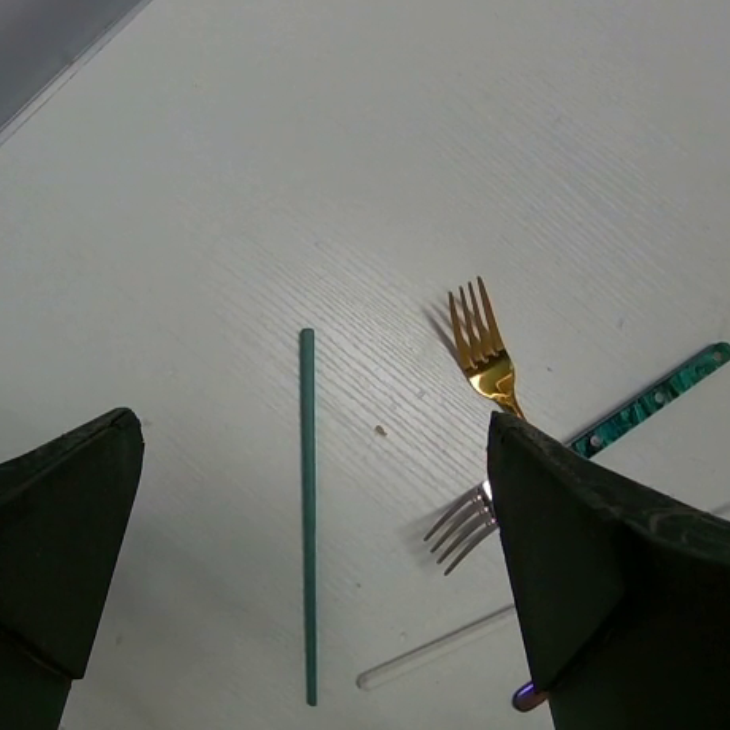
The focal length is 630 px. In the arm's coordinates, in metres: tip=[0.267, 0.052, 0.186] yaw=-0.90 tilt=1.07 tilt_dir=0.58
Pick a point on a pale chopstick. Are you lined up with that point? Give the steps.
Pale chopstick: at (434, 651)
Where the gripper would land, going straight down: (268, 447)
Offset right in the image ≈ 0.086 m
Offset up in the image ≈ -0.102 m
Image right, in the arm's axes = (cos(yaw), sin(yaw)) = (cos(-0.90), sin(-0.90)) = (0.622, -0.783)
Image up, in the arm's axes = (-sin(yaw), cos(yaw)) = (0.783, 0.622)
Move = offset right · image right + offset up · image up = 0.086 · (0.622, -0.783) + (-0.102) · (0.783, 0.622) = (-0.026, -0.131) m
Goal = tip + move = (0.267, 0.052) + (-0.026, -0.131) = (0.241, -0.079) m
Length of the move = √((-0.026)² + (-0.131)²) = 0.134 m
Lined up (within 0.02 m)? 0.134 ≥ 0.02, so no
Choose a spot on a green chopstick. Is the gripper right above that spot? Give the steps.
Green chopstick: at (308, 508)
Where the gripper would land, going straight down: (268, 447)
Offset right in the image ≈ 0.021 m
Offset up in the image ≈ -0.030 m
Image right, in the arm's axes = (cos(yaw), sin(yaw)) = (cos(-0.90), sin(-0.90)) = (0.622, -0.783)
Image up, in the arm's axes = (-sin(yaw), cos(yaw)) = (0.783, 0.622)
Move = offset right · image right + offset up · image up = 0.021 · (0.622, -0.783) + (-0.030) · (0.783, 0.622) = (-0.010, -0.035) m
Goal = tip + move = (0.267, 0.052) + (-0.010, -0.035) = (0.257, 0.017) m
Length of the move = √((-0.010)² + (-0.035)²) = 0.036 m
Lined up (within 0.02 m)? 0.036 ≥ 0.02, so no
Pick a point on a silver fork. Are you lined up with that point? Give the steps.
Silver fork: at (461, 524)
Where the gripper would land, going straight down: (268, 447)
Offset right in the image ≈ 0.101 m
Offset up in the image ≈ -0.039 m
Image right, in the arm's axes = (cos(yaw), sin(yaw)) = (cos(-0.90), sin(-0.90)) = (0.622, -0.783)
Image up, in the arm's axes = (-sin(yaw), cos(yaw)) = (0.783, 0.622)
Move = offset right · image right + offset up · image up = 0.101 · (0.622, -0.783) + (-0.039) · (0.783, 0.622) = (0.032, -0.103) m
Goal = tip + move = (0.267, 0.052) + (0.032, -0.103) = (0.299, -0.051) m
Length of the move = √(0.032² + (-0.103)²) = 0.108 m
Lined up (within 0.02 m)? 0.108 ≥ 0.02, so no
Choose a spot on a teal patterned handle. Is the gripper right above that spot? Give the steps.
Teal patterned handle: at (656, 397)
Where the gripper would land, going straight down: (268, 447)
Offset right in the image ≈ 0.209 m
Offset up in the image ≈ 0.029 m
Image right, in the arm's axes = (cos(yaw), sin(yaw)) = (cos(-0.90), sin(-0.90)) = (0.622, -0.783)
Image up, in the arm's axes = (-sin(yaw), cos(yaw)) = (0.783, 0.622)
Move = offset right · image right + offset up · image up = 0.209 · (0.622, -0.783) + 0.029 · (0.783, 0.622) = (0.153, -0.146) m
Goal = tip + move = (0.267, 0.052) + (0.153, -0.146) = (0.420, -0.094) m
Length of the move = √(0.153² + (-0.146)²) = 0.211 m
Lined up (within 0.02 m)? 0.211 ≥ 0.02, so no
